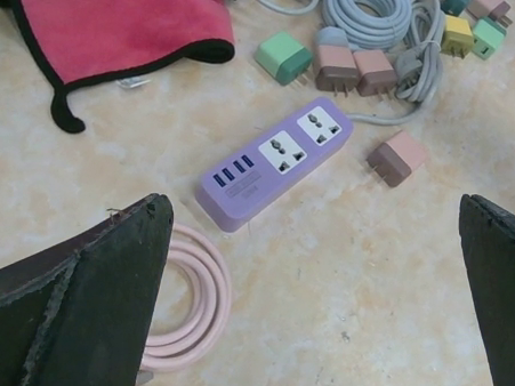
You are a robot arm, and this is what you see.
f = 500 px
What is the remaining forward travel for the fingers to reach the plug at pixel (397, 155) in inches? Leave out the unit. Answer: 8.7
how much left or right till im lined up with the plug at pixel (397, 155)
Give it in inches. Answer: right: 3.2
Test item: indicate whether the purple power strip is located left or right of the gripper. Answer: left
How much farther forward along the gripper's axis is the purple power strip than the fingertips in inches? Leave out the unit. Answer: 6.6
